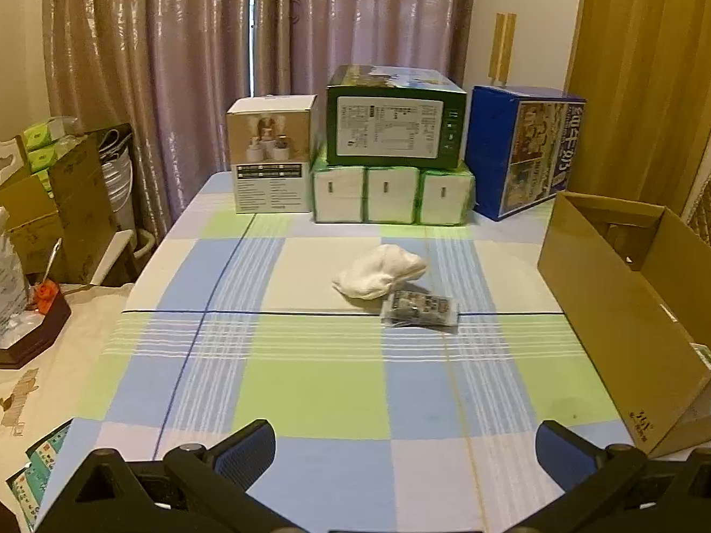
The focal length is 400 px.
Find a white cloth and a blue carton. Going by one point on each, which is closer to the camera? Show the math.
White cloth: pixel (373, 275), depth ~ 46.2 cm
Blue carton: pixel (522, 132), depth ~ 57.8 cm
Depths: 46.2 < 57.8
Answer: white cloth
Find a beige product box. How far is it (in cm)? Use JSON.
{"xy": [275, 137], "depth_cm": 54.0}
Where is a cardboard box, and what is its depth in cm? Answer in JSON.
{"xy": [638, 287], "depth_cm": 34.1}
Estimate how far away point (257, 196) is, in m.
0.603
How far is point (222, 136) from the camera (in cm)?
135.5
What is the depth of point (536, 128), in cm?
59.6
